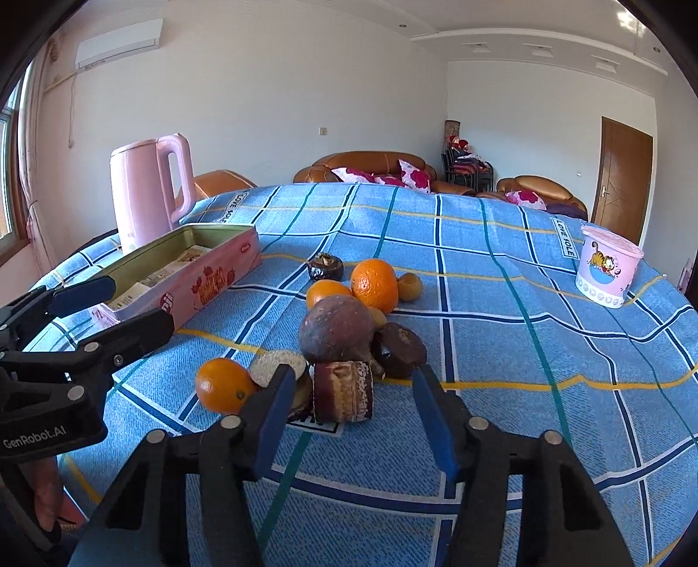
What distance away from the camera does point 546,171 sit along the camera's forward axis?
9.145 ft

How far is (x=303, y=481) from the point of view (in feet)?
0.35

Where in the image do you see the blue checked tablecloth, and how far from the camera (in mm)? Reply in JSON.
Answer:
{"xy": [502, 332], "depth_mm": 196}

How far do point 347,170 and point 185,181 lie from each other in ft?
7.21

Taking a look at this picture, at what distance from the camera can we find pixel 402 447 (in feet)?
0.40

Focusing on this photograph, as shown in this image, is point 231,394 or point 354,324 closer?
point 231,394

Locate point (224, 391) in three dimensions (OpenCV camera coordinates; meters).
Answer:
(-0.067, 0.048, 0.123)

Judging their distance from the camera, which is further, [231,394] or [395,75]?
[395,75]

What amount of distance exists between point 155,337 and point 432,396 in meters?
0.12

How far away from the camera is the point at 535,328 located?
193mm

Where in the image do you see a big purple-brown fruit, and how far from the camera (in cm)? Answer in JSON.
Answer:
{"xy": [336, 334], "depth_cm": 14.7}

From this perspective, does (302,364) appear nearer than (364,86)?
Yes

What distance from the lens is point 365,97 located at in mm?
2558

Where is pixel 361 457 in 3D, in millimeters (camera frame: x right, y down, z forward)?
(5, 79, 118)

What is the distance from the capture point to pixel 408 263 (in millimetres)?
309

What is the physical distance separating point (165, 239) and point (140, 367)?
226mm

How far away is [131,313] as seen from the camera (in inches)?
6.17

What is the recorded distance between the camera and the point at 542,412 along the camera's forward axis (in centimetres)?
12.7

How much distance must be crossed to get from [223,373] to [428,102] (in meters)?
4.52
